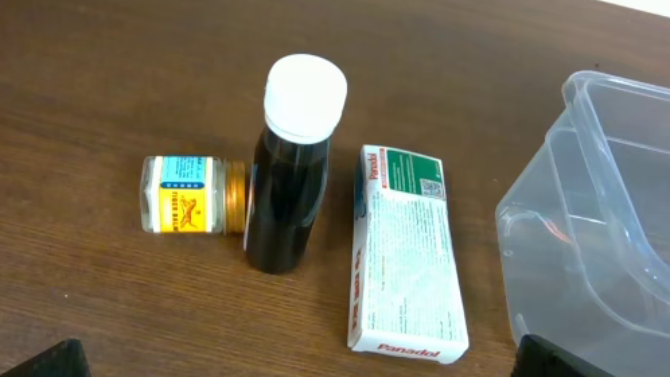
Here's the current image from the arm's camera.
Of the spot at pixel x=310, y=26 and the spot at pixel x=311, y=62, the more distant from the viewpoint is the spot at pixel x=310, y=26.
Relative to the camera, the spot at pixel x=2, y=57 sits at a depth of 288mm.
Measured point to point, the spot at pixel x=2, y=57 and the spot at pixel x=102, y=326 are 219mm apart.
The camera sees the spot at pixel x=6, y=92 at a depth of 269mm.
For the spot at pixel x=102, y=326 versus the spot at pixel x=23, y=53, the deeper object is the spot at pixel x=23, y=53.
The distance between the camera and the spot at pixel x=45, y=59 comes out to 296mm.
